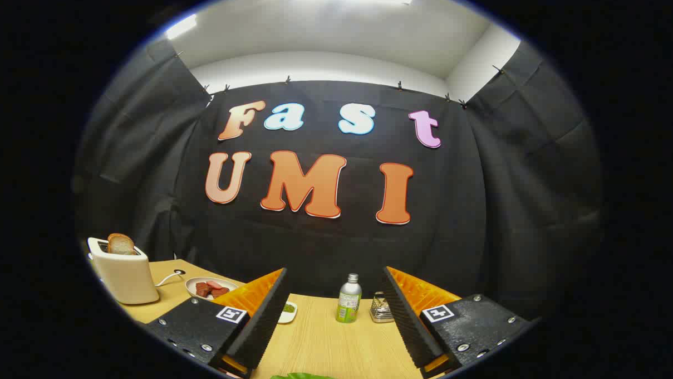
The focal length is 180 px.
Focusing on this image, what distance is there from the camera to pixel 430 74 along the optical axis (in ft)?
4.98

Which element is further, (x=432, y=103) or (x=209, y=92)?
(x=209, y=92)

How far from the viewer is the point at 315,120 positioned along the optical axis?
3.005 feet

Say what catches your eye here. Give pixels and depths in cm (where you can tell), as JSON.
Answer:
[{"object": "wooden table", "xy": [333, 344]}, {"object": "cream toaster", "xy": [124, 272]}, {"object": "bottle", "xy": [348, 299], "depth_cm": 36.8}, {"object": "metal holder", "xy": [382, 308], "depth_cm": 38.0}]

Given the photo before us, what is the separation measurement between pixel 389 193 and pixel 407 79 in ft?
4.98

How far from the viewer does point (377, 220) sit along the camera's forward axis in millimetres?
735

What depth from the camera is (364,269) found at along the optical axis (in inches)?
26.65

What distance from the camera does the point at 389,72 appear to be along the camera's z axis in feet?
4.66

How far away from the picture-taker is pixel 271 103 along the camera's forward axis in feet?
3.28

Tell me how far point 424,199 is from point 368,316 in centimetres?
59.3

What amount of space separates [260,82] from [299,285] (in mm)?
1729

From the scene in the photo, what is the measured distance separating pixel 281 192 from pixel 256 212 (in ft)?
0.53

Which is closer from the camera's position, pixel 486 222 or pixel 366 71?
pixel 486 222

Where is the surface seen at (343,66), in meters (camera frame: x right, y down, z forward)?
(0.066, -1.389, 1.396)

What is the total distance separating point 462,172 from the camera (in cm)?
75.5

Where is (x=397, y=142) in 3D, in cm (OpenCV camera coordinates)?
(30.0, -26.7, 84.7)

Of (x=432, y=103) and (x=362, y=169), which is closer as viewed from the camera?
(x=362, y=169)

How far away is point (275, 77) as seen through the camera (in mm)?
1282
